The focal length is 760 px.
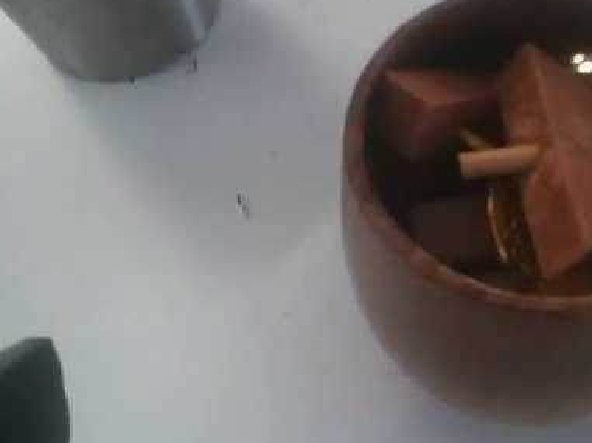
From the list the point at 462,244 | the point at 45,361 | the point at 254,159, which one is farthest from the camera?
the point at 254,159

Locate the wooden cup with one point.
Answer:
[547,204]

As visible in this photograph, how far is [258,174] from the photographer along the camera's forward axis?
0.712 feet

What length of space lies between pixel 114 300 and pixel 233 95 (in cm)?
7.0

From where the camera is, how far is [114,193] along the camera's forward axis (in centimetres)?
22.2

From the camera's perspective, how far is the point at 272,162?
21.8 cm

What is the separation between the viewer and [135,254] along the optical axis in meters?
0.211

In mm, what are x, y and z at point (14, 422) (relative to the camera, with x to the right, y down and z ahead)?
(-32, 23, 91)

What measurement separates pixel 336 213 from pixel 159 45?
0.080 metres

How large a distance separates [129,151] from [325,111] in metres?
0.058

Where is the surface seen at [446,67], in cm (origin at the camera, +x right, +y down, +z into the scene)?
(3.0, -3.1, 15.1)

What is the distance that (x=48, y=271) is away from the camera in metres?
0.214

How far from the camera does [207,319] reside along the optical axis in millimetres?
198

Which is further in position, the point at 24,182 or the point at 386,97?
the point at 24,182

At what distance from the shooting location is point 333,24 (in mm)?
239

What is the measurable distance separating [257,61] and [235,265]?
6.9 centimetres

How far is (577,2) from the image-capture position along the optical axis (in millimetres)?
140

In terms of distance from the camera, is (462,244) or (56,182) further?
(56,182)
